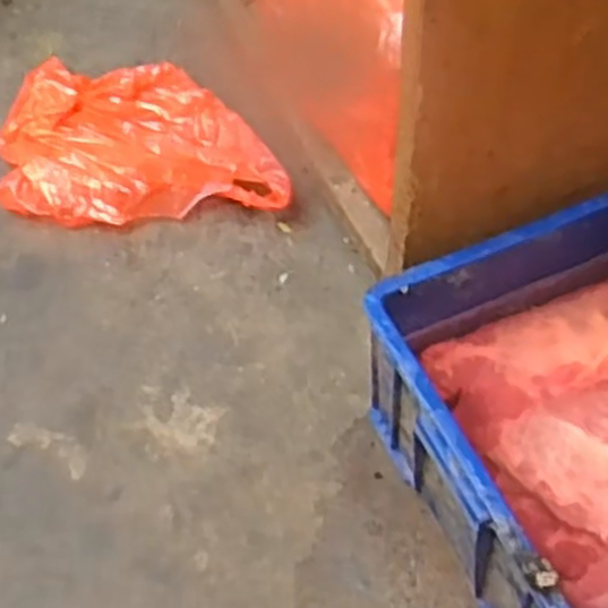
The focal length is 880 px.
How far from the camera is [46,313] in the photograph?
1081 millimetres

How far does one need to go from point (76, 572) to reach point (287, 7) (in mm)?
626

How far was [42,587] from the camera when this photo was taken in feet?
2.97

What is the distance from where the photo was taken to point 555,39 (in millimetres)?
693

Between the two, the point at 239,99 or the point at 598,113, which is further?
the point at 239,99

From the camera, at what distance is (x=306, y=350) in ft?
3.44

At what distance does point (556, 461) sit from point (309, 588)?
27.5 centimetres

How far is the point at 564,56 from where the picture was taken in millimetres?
714

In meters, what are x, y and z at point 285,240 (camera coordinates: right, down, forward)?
(-0.023, -0.085, 1.133)

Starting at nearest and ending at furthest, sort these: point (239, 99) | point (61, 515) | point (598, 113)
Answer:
point (598, 113) < point (61, 515) < point (239, 99)

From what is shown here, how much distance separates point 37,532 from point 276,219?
0.47 meters

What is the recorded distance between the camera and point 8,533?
93.4 centimetres

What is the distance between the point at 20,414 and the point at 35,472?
2.92 inches

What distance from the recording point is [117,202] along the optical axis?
114.0cm

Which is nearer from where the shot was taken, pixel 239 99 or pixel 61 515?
pixel 61 515

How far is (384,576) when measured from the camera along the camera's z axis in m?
0.90

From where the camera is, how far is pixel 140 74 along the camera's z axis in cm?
126.4

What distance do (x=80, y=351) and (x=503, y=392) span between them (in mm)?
493

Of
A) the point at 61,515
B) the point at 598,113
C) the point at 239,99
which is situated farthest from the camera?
the point at 239,99

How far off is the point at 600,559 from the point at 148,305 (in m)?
0.59

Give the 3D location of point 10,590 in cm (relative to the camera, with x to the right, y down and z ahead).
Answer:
(-29.0, 28.1, 90.4)

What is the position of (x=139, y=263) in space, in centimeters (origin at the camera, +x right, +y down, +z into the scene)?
(-21.0, -5.5, 112.7)
